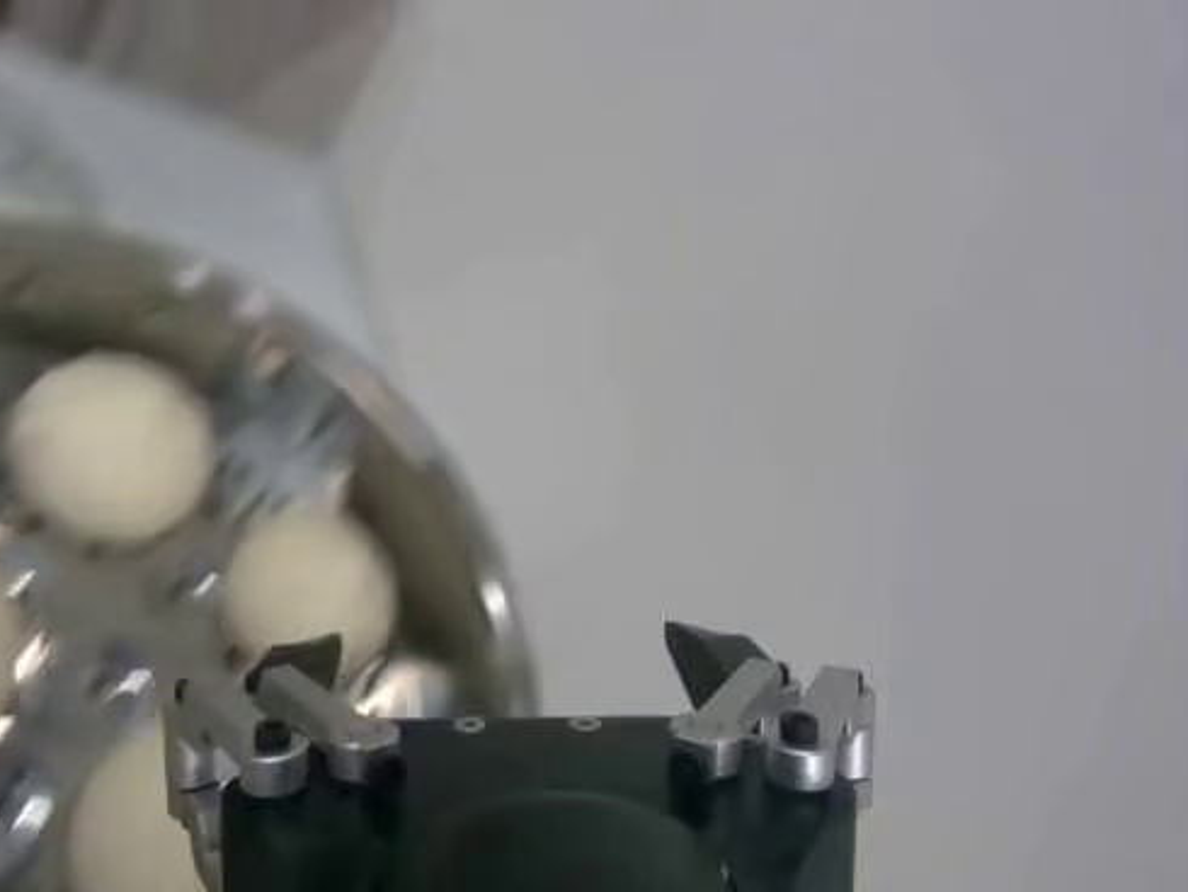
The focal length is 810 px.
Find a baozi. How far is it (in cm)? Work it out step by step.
Position in the image: (110, 444)
Endpoints: (110, 352), (110, 546)
Size in the image = 546 - 352 = 194 px
Real size ≈ 7.8 cm
Distance from the camera = focal length · real size / size in the image = 810 · 7.8 / 194 = 32.6 cm
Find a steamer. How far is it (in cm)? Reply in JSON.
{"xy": [420, 524], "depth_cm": 37.2}
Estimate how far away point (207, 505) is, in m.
0.351
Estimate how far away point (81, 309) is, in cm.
31.9
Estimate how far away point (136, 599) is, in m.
0.310
